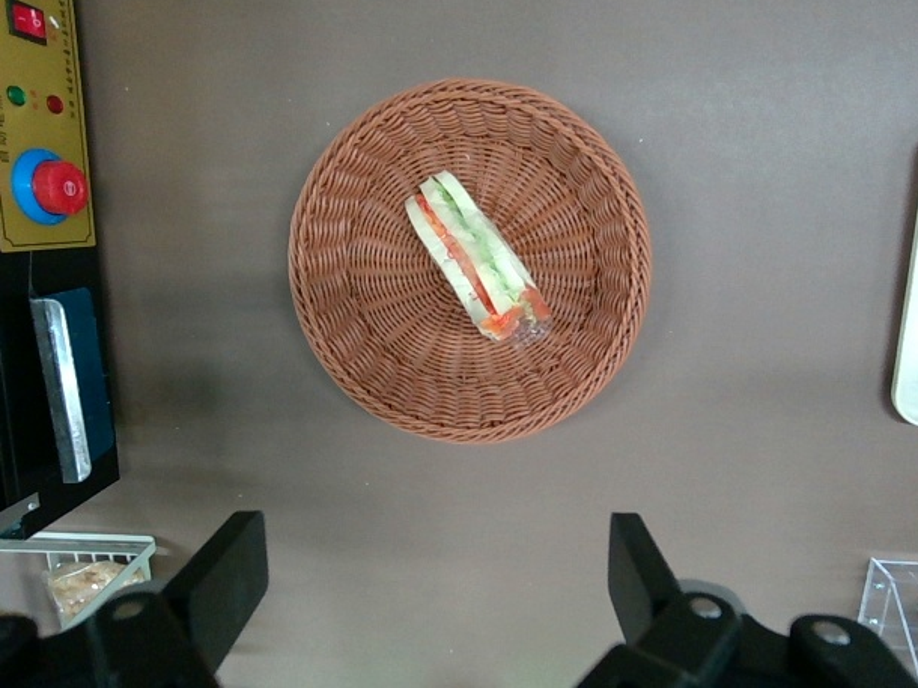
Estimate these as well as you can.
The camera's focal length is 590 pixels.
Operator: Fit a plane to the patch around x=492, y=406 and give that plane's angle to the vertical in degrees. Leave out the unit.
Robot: 32
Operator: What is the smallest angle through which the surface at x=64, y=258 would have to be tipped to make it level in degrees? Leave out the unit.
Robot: 86
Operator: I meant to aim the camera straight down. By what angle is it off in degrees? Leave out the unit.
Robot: 17
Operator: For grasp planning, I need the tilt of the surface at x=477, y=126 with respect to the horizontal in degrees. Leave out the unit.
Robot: 57
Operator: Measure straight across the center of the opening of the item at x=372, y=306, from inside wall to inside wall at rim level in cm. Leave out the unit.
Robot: 27.5
